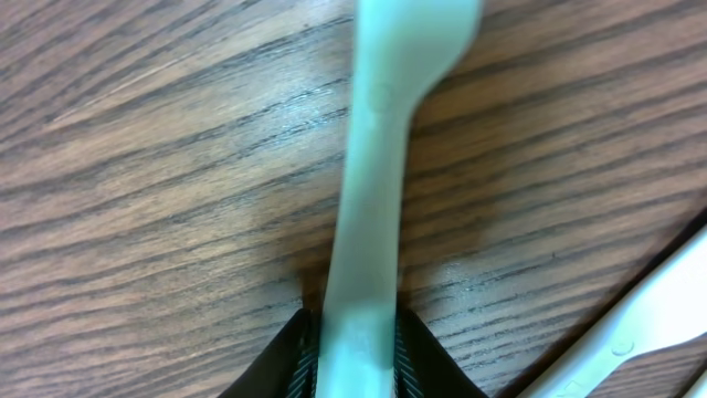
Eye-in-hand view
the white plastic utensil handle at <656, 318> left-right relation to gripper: Right
